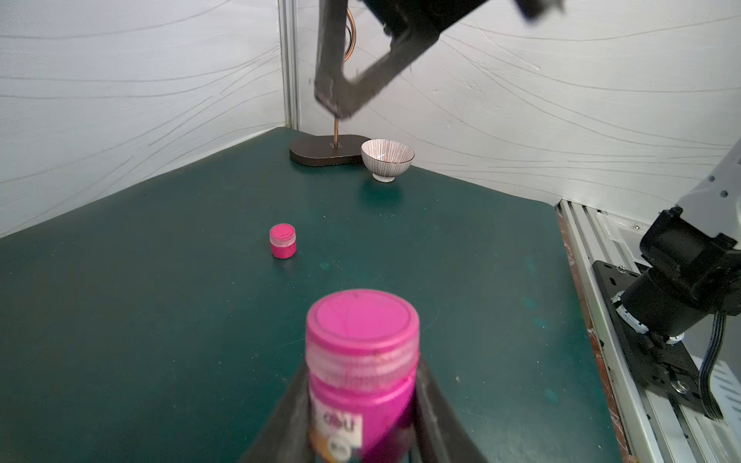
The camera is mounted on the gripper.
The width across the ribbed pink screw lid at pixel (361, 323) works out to 3.2 centimetres.
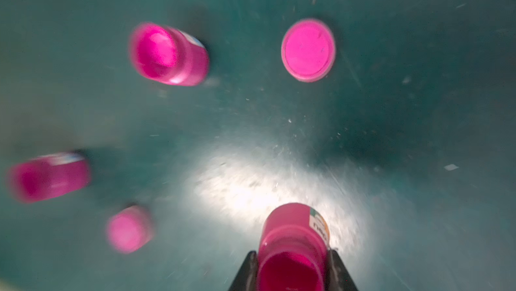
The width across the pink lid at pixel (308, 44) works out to 3.4 centimetres.
